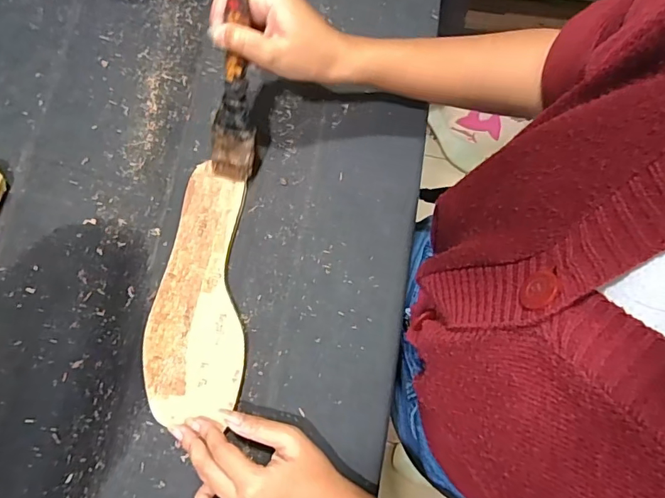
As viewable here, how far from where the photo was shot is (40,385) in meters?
0.422

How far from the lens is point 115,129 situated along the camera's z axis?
0.472 meters

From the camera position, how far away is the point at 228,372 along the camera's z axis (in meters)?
0.390

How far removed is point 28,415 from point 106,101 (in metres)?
0.311

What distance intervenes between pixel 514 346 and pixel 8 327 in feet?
1.388

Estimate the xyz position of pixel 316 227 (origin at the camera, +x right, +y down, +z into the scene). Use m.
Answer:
(-0.016, -0.019, 0.427)

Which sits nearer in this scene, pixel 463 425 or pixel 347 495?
pixel 463 425

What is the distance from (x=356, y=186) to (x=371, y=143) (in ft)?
0.156

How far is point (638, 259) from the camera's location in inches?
7.84

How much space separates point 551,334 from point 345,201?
245mm

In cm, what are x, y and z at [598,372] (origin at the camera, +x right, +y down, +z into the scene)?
(11.0, 5.1, 19.9)

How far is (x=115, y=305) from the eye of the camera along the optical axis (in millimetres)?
433

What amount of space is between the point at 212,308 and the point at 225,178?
11.8 centimetres

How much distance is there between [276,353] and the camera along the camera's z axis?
0.403 m

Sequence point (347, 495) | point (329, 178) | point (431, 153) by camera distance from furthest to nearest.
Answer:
point (431, 153) → point (329, 178) → point (347, 495)

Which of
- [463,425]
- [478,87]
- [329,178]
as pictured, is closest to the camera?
[463,425]

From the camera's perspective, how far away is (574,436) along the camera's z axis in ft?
0.680

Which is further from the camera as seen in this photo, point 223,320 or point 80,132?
point 80,132

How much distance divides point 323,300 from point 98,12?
38.7cm

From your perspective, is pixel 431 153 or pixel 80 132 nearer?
pixel 80 132

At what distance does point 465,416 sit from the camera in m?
0.265

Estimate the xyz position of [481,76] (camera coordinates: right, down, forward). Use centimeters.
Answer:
(12.0, -13.9, 38.1)

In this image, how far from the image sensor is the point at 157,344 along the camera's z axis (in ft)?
1.286
